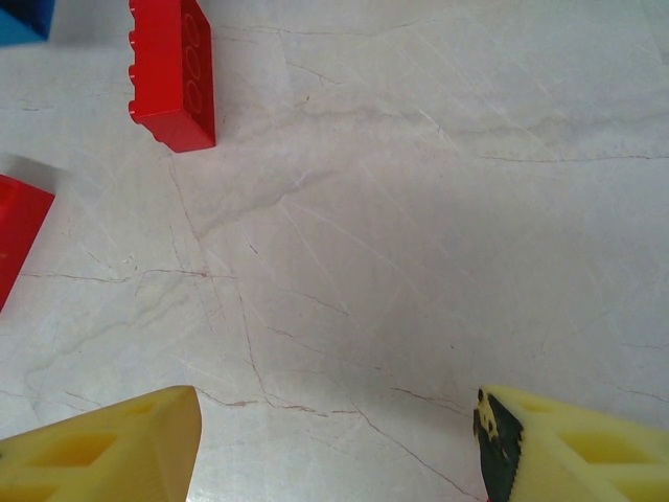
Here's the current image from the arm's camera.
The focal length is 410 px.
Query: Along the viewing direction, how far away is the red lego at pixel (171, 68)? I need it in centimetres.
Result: 15.5
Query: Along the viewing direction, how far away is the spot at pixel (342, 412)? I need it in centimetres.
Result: 15.3
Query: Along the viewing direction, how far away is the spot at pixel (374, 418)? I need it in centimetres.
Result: 15.1
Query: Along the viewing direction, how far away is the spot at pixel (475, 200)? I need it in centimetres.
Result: 16.2
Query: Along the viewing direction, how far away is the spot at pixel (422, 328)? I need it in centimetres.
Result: 15.5
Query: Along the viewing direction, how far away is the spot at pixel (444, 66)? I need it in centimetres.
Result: 17.5
